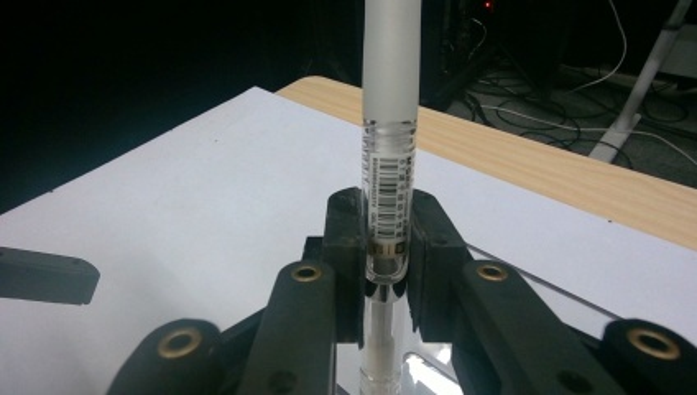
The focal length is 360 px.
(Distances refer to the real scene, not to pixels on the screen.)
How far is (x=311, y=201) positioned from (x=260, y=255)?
63 millimetres

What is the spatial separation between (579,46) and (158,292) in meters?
2.04

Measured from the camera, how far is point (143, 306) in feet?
0.76

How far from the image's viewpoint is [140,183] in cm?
33.1

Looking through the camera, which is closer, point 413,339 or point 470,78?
point 413,339

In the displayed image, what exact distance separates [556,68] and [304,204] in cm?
135.6

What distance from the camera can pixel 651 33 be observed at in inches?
58.34

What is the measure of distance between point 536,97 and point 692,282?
1.58m

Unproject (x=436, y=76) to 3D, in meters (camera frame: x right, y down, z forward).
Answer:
(0.356, -0.484, 1.435)

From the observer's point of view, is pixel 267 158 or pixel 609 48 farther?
pixel 609 48

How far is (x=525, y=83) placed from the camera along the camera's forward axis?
1676 millimetres

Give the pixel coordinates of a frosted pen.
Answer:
(387, 165)

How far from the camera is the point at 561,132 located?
4.481 feet

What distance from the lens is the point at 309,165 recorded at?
32.9 cm

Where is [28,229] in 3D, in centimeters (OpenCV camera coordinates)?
(-26.8, 2.7, 29.8)

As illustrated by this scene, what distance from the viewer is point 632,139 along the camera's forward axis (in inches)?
50.88

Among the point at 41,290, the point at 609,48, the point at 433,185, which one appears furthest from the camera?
the point at 609,48

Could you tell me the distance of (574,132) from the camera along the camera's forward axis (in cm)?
135.9
